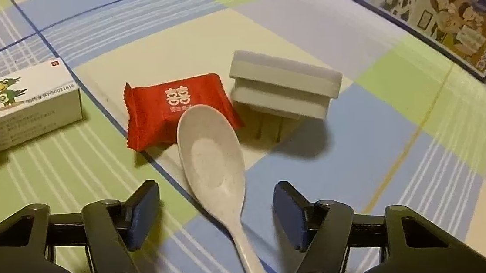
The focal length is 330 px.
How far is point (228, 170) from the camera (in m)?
0.17
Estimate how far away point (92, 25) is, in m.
0.27
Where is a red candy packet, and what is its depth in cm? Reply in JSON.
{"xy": [178, 109], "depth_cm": 18.5}
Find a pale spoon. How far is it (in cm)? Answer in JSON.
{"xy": [213, 156], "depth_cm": 17.4}
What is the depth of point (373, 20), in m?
0.35
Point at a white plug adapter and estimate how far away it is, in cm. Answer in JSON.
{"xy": [283, 87], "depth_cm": 17.2}
